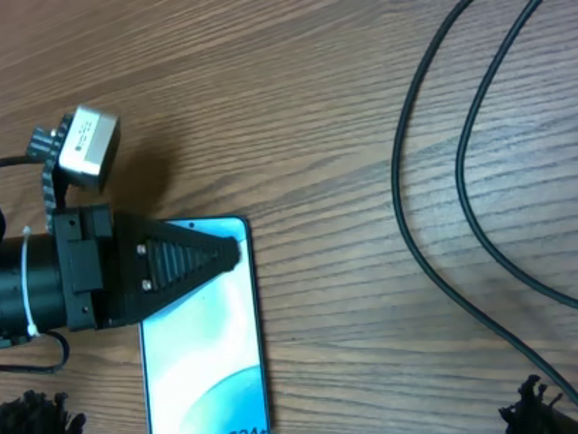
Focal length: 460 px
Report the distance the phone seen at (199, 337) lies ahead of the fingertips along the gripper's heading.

18.3cm

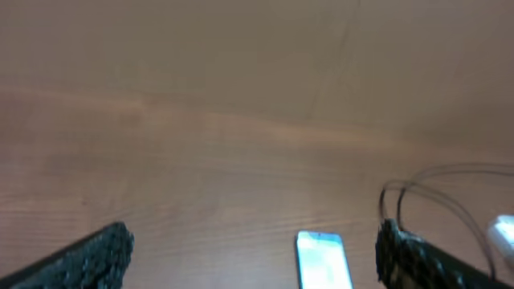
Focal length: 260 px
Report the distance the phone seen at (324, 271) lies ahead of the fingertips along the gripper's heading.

18.7cm

